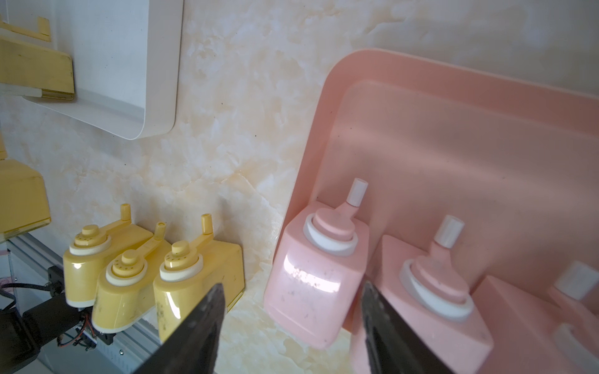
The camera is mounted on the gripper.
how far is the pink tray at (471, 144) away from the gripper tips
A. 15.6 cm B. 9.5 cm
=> A. 15.6 cm
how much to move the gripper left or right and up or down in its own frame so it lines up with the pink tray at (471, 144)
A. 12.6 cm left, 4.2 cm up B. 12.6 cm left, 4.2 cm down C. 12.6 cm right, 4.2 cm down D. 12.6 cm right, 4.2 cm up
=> D. 12.6 cm right, 4.2 cm up
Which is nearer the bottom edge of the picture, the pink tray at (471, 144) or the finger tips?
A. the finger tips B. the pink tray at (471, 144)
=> A. the finger tips
